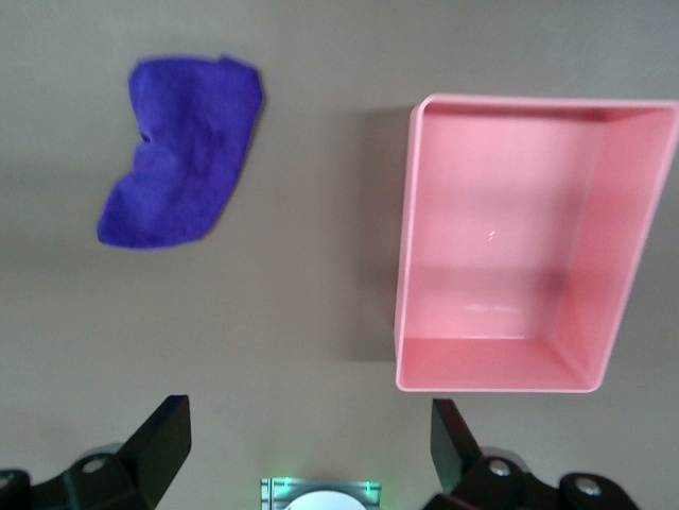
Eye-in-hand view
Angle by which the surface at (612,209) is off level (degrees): 88
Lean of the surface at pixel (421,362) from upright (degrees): 2
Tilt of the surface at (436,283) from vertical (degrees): 89
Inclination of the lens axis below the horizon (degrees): 69
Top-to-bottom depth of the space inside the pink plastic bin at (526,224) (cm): 9.4
